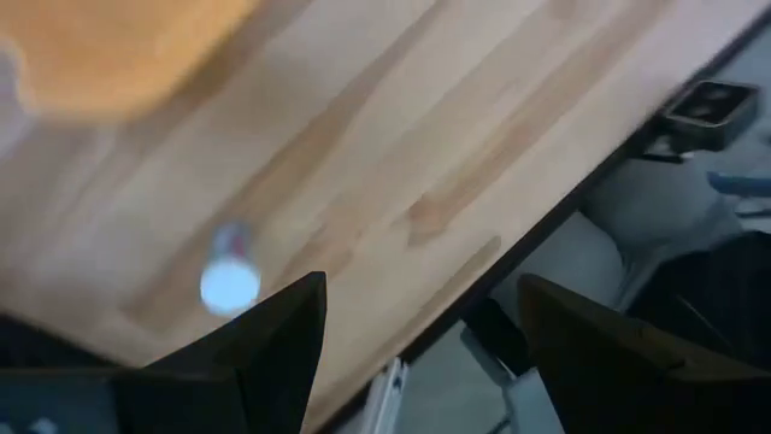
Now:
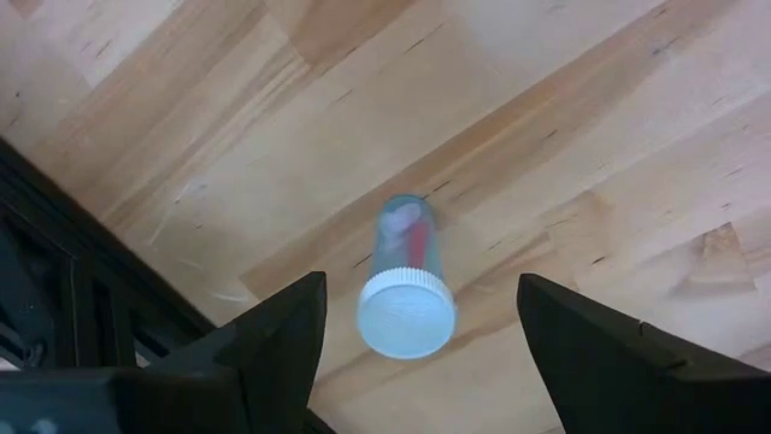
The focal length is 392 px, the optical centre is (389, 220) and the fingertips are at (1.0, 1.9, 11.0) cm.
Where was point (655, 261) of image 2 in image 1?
[392, 226]
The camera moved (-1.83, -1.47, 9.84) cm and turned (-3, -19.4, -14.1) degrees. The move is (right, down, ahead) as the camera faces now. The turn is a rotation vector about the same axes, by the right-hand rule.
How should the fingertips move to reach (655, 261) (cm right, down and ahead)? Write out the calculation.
Same point in image 1: (392, 226)
Lens distortion: small
Corrected for the turn = (392, 226) rotated by (3, 19.4, 14.1) degrees = (530, 223)
Disparity in x = 530 - 655 = -125 px
Pixels from centre = 530 - 389 = 141 px
Depth = (focal length · move right - pixels from centre · move ahead) / disparity = (392 · (-1.83) - 141 · 9.84) / (-125) = (-717.36 - 1387.44) / (-125) = -2104.8 / (-125) = 16.8 cm
Right of the camera ≈ 11.6 cm
Down from the camera ≈ 1.8 cm
From the fingertips = (right, down, depth) - fingertips = (11.6, 1.8, 16.8) - (1.0, 1.9, 11.0) = (10.6, -0.1, 5.8) cm
Is that point where the fingertips would close? no
